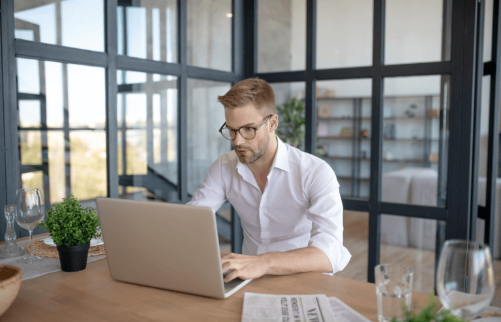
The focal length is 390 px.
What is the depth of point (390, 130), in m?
2.623
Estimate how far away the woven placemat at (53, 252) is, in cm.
154.7
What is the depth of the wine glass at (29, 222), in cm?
143.7
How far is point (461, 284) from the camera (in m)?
0.726
